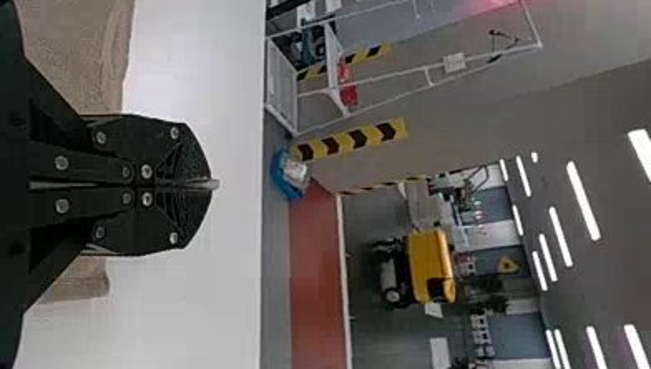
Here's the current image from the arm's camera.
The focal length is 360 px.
Looking at point x=379, y=293 and point x=332, y=233, what sits nearer the lens is point x=332, y=233.
The distance between the lens and point x=548, y=230 is 8.6m.
The depth of point x=628, y=359 is 5.1m.
The image puts point x=432, y=73 at a depth of 2.2m.
Measured in 3D, the distance from point x=548, y=230 to point x=628, y=359 is 3.9m.
Point x=371, y=112 appears at a camera distance of 2.3m.
By my estimate, point x=602, y=157 is 4.4m from the camera.
